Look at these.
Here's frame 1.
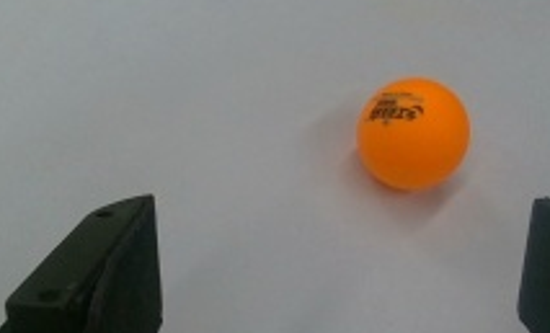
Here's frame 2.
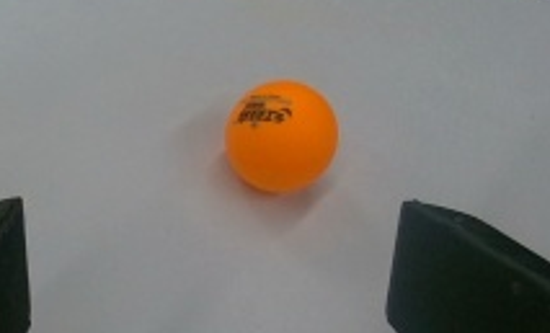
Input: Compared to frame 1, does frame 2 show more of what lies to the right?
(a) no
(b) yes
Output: (b) yes
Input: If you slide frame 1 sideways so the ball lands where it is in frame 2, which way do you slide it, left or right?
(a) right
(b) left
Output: (b) left
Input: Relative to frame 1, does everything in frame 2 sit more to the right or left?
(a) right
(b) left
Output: (b) left
